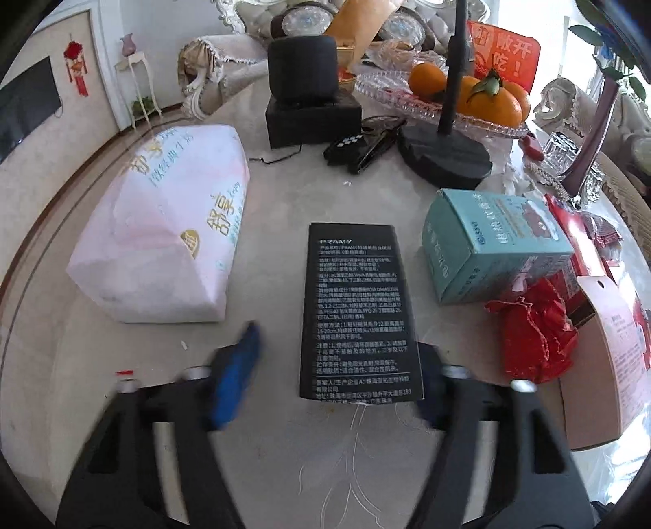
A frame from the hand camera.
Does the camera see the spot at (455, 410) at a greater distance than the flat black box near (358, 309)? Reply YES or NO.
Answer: NO
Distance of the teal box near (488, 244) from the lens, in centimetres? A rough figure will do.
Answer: 9 centimetres
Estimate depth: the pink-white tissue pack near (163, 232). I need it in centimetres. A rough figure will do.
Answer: 9 centimetres
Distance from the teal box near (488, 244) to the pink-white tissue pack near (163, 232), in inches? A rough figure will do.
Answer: 6 inches
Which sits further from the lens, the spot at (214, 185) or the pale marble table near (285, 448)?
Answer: The spot at (214, 185)
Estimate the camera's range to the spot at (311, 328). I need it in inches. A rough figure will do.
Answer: 3 inches
